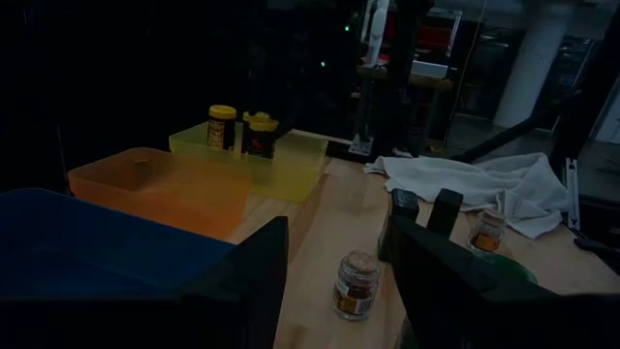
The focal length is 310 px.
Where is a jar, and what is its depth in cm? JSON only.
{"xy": [358, 271], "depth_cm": 30.1}
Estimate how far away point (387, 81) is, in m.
0.689
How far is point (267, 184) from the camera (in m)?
0.526
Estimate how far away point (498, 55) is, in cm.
392.9
